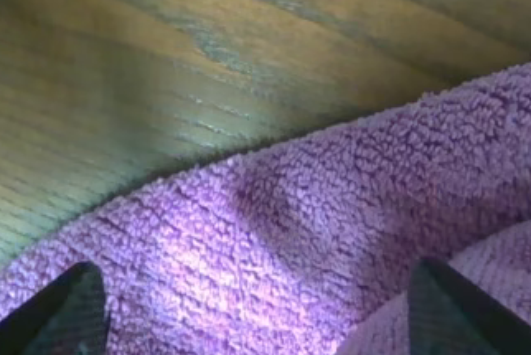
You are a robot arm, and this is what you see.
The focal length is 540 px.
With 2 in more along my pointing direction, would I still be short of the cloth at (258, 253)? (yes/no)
No
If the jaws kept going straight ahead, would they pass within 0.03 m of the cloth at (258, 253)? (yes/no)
Yes
